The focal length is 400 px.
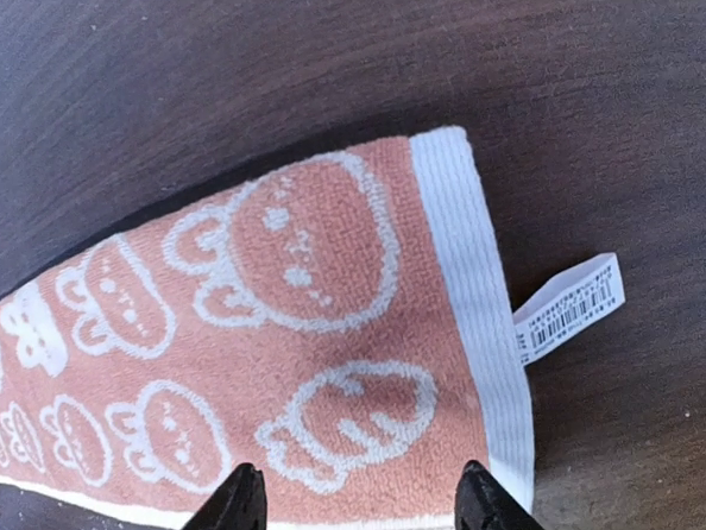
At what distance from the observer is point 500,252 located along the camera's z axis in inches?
4.08

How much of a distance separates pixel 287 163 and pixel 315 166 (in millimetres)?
28

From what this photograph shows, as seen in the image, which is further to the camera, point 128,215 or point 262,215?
point 128,215

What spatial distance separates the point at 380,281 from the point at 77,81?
0.170m

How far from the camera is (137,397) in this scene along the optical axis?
0.138 m

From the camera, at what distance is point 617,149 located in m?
0.091

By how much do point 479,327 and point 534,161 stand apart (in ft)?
0.154

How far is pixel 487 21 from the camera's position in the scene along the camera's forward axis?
3.83 inches

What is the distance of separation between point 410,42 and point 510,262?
2.71 inches

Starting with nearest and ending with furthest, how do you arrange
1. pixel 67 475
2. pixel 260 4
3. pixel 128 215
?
pixel 260 4, pixel 128 215, pixel 67 475

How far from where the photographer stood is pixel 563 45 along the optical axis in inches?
3.62

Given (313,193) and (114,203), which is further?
(114,203)

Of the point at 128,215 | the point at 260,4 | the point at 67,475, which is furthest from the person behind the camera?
the point at 67,475

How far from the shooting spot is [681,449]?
9.0 centimetres

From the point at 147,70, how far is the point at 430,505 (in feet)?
0.606

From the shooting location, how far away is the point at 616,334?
3.77 inches

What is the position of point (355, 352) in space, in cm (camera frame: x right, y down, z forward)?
(0.1, 2.3, 10.6)

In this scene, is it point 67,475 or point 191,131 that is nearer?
point 191,131

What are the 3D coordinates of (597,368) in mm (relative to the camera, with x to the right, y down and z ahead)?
(70, 30, 98)

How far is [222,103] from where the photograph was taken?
0.404 ft

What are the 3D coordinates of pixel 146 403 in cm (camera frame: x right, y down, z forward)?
(-8.0, 5.4, 13.7)

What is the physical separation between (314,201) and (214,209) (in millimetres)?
30

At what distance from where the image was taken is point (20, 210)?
166 mm
